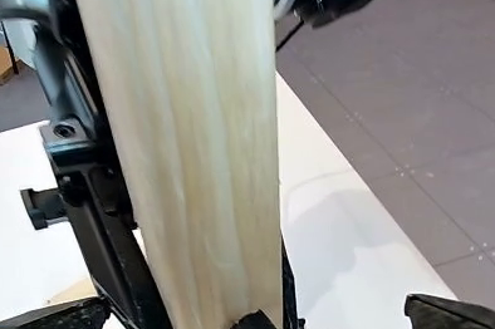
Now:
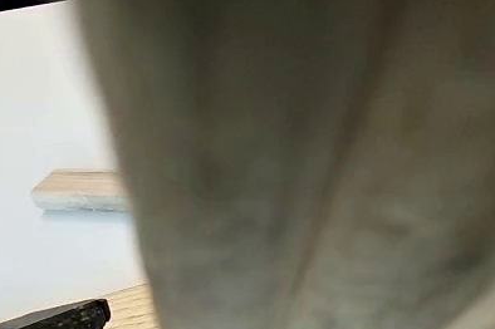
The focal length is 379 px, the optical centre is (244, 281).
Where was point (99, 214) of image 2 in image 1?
out of view
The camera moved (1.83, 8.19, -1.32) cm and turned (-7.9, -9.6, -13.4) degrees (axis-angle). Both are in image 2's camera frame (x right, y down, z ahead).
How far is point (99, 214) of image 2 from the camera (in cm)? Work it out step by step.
In image 1: out of view, so can't triangulate
Depth by eye ≈ 29.9 cm
